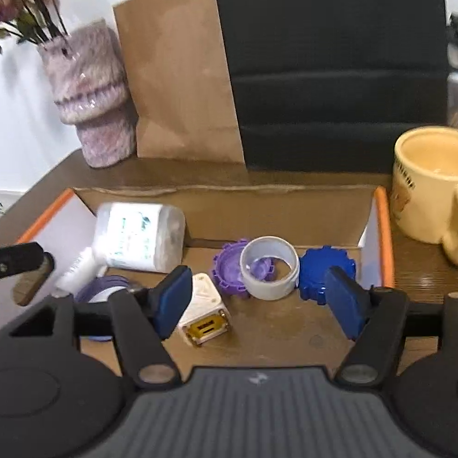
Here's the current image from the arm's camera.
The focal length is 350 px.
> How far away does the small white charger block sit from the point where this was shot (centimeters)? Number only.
24.2
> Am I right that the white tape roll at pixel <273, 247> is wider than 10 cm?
Nope.
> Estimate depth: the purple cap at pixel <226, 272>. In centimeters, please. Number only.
28.6
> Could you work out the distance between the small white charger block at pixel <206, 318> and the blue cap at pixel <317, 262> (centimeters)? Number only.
10.3
